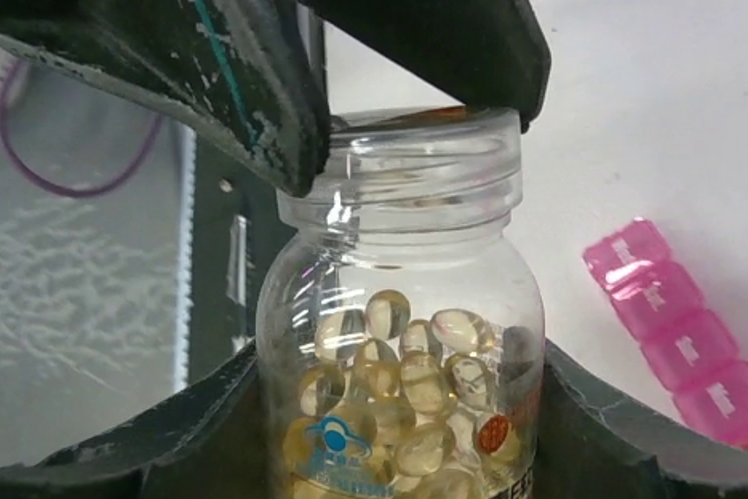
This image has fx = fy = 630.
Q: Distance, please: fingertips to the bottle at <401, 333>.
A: 63 mm.
